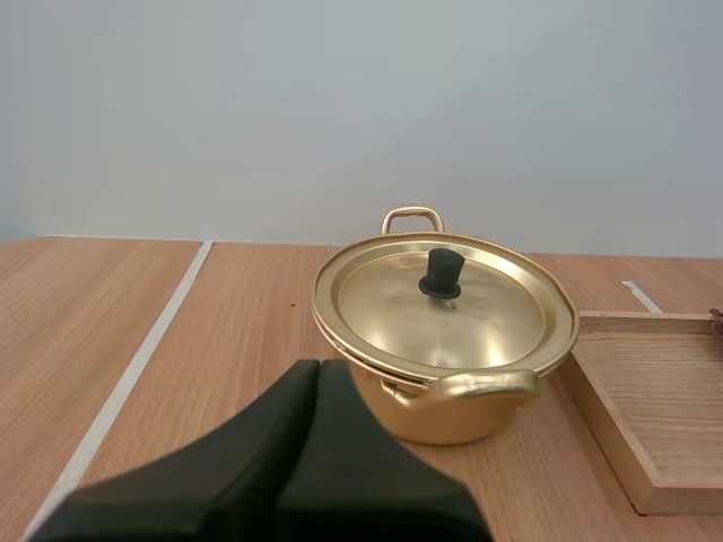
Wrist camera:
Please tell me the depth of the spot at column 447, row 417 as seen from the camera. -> 0.241 metres
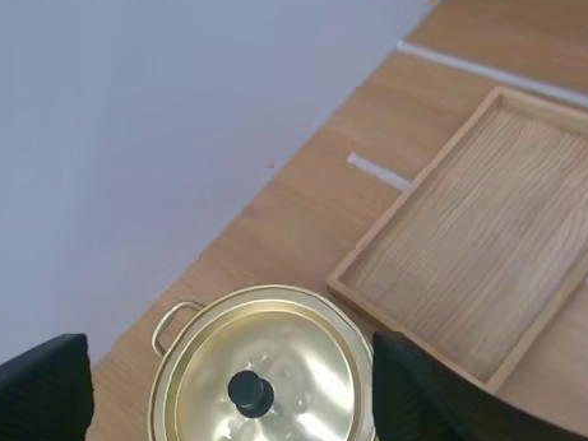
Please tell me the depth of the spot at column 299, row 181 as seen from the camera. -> 0.538 metres
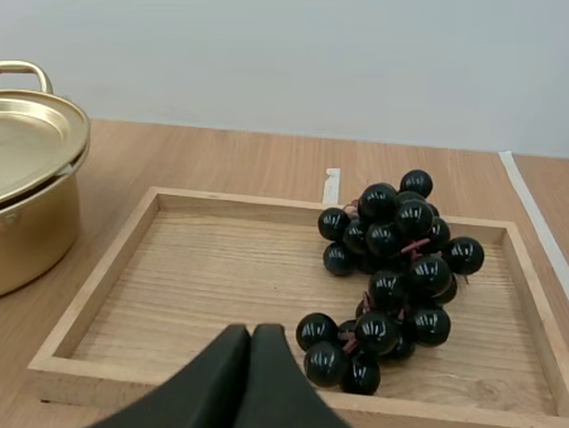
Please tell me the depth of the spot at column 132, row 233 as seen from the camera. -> 0.319 metres
